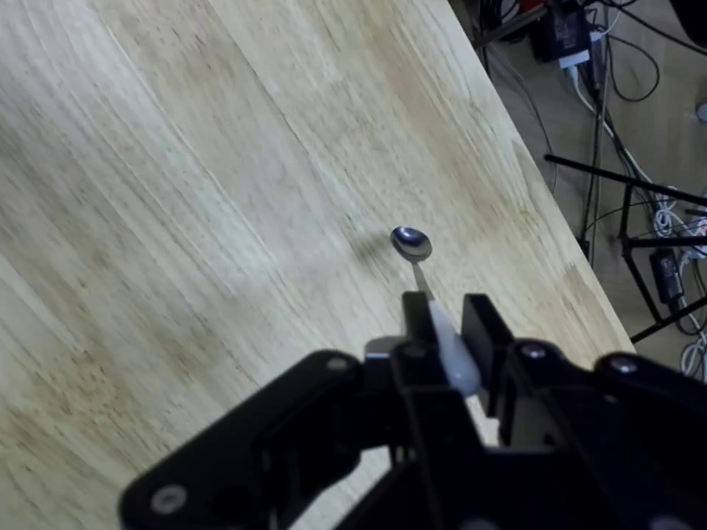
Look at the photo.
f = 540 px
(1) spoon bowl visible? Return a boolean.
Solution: true
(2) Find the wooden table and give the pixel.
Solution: (x=170, y=184)
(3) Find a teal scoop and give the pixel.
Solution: not in frame
